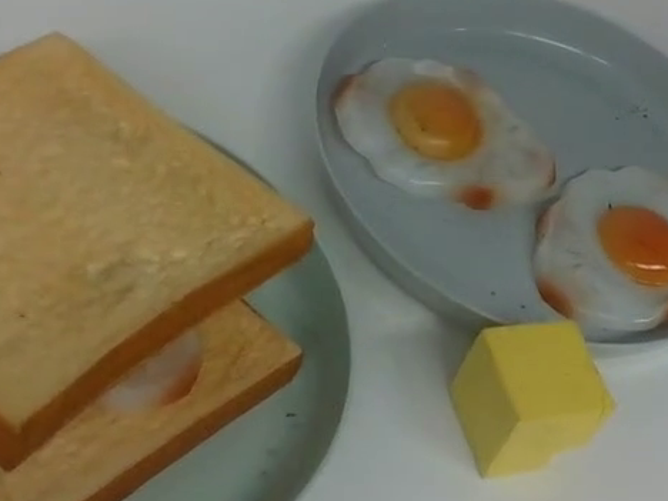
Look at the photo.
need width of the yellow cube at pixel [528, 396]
~4.7 centimeters
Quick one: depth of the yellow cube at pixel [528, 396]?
~39.3 centimeters
